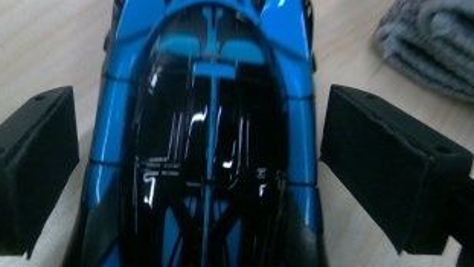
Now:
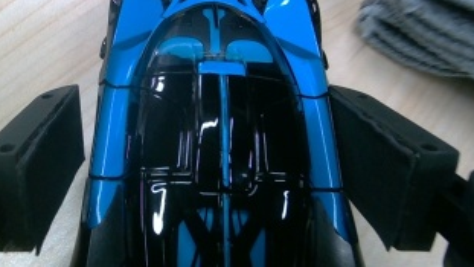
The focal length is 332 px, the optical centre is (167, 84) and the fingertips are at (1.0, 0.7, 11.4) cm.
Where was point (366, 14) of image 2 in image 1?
[387, 33]
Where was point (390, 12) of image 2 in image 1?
[415, 32]
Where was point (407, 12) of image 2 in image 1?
[437, 35]
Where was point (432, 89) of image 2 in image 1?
[455, 111]
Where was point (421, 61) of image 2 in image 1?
[445, 85]
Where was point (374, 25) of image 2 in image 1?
[396, 44]
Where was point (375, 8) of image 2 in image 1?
[397, 26]
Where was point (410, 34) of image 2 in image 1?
[437, 56]
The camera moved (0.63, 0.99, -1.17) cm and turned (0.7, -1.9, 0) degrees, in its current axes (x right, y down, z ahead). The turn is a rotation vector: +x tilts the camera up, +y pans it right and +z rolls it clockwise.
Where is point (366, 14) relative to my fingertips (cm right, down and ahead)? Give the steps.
Match in image 1: (387, 33)
Lens distortion: small
With the camera's turn undone = (387, 33) rotated by (-0.7, 1.9, 0) degrees = (403, 36)
Disparity in x = 403 − 366 = 37 px
Pixels from centre = 403 − 167 = 236 px
Depth = (focal length × move right − pixels from centre × move ahead) / disparity = (332 × 0.63 − 236 × (-1.17)) / 37 = (209.16 − (-276.12)) / 37 = 485.28 / 37 = 13.1 cm
Right of the camera = (x − centre x) × depth / focal length = (366 − 167) × 13.1 / 332 = 7.9 cm
Down from the camera = (y − centre y) × depth / focal length = (14 − 84) × 13.1 / 332 = -2.8 cm
Offset = (right, down, depth) − fingertips = (7.9, -2.8, 13.1) − (1.0, 0.7, 11.4) = (6.9, -3.5, 1.7) cm
Between the fingers? no
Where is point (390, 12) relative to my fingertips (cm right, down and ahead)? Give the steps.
Match in image 1: (415, 32)
Lens distortion: small
With the camera's turn undone = (415, 32) rotated by (-0.7, 1.9, 0) degrees = (432, 35)
Disparity in x = 432 − 390 = 42 px
Pixels from centre = 432 − 167 = 265 px
Depth = (focal length × move right − pixels from centre × move ahead) / disparity = (332 × 0.63 − 265 × (-1.17)) / 42 = (209.16 − (-310.05)) / 42 = 519.21 / 42 = 12.4 cm
Right of the camera = (x − centre x) × depth / focal length = (390 − 167) × 12.4 / 332 = 8.3 cm
Down from the camera = (y − centre y) × depth / focal length = (12 − 84) × 12.4 / 332 = -2.7 cm
Offset = (right, down, depth) − fingertips = (8.3, -2.7, 12.4) − (1.0, 0.7, 11.4) = (7.3, -3.4, 1.0) cm
Between the fingers? no
